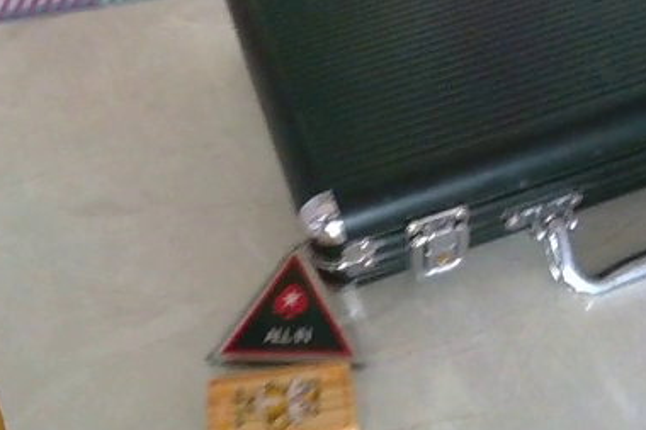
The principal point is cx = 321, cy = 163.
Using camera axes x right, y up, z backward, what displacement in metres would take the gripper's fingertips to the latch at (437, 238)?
(0.046, 0.004, -0.182)

